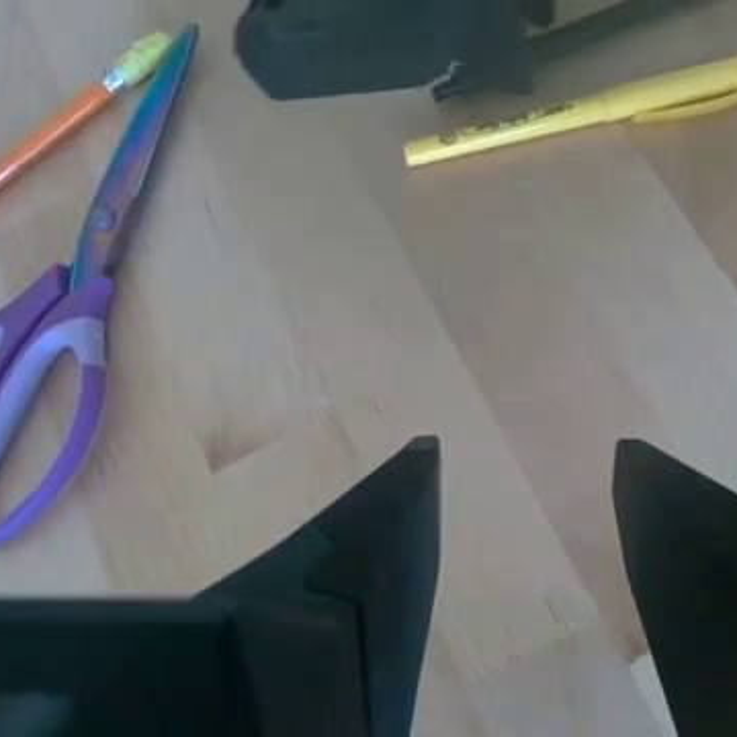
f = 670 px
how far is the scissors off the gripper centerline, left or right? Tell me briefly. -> About 6.2 in to the left, I think.
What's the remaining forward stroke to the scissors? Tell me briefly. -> About 5.1 in along the axis.
